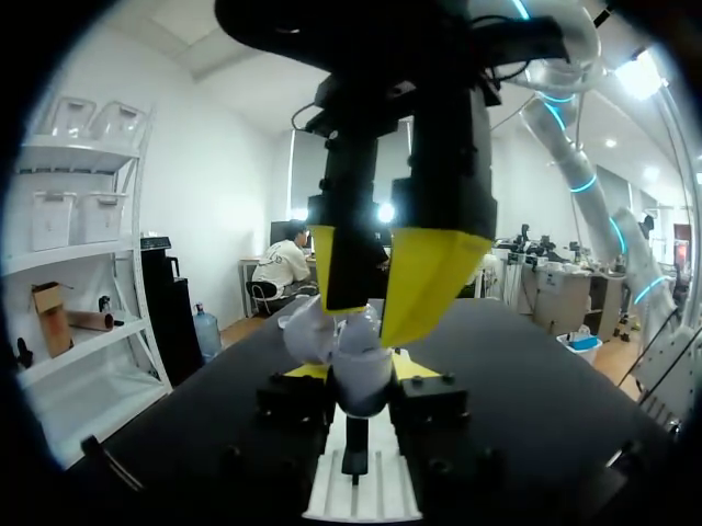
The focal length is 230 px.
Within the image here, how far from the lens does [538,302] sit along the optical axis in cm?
153.2

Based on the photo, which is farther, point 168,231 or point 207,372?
point 168,231

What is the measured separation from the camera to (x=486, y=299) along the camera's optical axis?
69.2 centimetres

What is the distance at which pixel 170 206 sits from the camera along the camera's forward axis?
1393mm

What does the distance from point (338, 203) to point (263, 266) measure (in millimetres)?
1863

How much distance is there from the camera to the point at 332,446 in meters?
0.173

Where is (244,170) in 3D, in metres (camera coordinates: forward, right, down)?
(2.285, -1.379, -1.148)

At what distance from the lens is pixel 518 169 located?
2346mm

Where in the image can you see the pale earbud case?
[362,353]

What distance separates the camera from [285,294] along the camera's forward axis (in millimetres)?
1791

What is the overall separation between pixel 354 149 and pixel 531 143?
3588mm

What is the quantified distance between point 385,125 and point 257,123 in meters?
3.208

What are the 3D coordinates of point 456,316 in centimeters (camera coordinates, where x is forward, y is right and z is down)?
(56.4, 25.1, 12.7)

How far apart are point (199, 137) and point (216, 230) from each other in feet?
3.244

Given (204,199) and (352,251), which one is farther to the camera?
(204,199)

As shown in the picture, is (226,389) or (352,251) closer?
(352,251)

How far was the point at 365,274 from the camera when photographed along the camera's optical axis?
0.088 m

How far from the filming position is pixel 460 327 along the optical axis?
1.599 ft
